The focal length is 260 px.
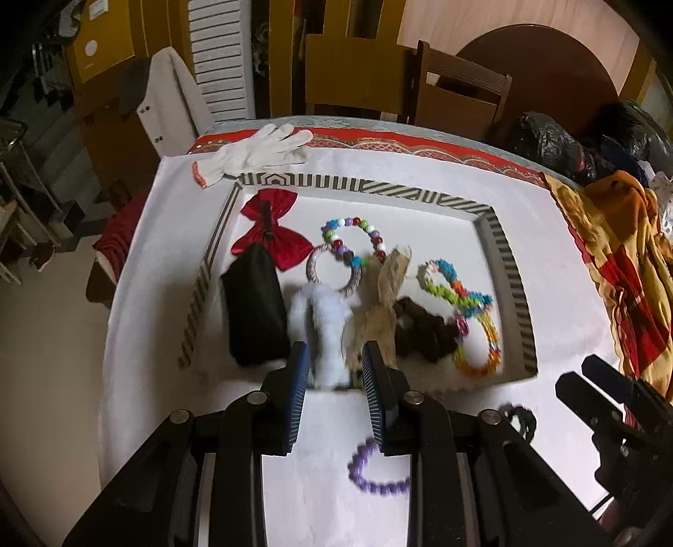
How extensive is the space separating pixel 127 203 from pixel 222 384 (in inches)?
36.93

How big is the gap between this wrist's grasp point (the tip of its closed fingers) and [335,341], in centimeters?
5.0

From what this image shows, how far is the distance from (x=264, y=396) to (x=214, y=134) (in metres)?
0.479

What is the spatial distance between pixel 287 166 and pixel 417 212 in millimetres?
191

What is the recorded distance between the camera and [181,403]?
18.3 centimetres

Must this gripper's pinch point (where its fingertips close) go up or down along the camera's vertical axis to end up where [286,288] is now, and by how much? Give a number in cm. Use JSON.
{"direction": "up", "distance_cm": 2.9}

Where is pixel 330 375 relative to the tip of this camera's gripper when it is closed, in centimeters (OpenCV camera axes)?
(-0.4, 3.2, 4.6)

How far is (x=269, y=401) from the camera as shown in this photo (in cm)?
7.5

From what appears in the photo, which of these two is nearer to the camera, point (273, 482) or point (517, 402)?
point (273, 482)

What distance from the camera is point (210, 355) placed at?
203 millimetres

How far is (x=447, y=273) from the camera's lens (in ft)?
0.871

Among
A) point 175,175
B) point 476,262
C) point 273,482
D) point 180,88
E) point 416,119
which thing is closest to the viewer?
point 273,482

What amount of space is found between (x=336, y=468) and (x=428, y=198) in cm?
30.7

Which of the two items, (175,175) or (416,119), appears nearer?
(175,175)

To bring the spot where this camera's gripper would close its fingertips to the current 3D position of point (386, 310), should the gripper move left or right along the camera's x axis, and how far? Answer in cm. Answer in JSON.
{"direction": "right", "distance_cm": 4.0}

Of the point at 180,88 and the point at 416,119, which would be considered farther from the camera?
the point at 416,119

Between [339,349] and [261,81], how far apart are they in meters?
1.091

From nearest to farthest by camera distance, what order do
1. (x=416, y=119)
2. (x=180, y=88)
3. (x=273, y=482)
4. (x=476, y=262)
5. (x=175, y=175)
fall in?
(x=273, y=482) < (x=476, y=262) < (x=175, y=175) < (x=180, y=88) < (x=416, y=119)

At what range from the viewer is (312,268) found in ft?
0.845

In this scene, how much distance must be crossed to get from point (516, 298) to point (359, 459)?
0.232 m

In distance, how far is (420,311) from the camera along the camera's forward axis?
0.752 feet

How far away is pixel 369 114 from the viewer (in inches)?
32.46

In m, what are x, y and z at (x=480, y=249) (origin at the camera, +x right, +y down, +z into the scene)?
(0.186, -0.043, 0.298)

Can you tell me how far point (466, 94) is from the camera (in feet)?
2.351

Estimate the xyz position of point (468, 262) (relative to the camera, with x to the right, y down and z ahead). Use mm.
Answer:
(160, -24, 285)

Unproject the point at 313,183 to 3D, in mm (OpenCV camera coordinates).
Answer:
(-28, -116, 287)

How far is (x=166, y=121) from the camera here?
560 mm
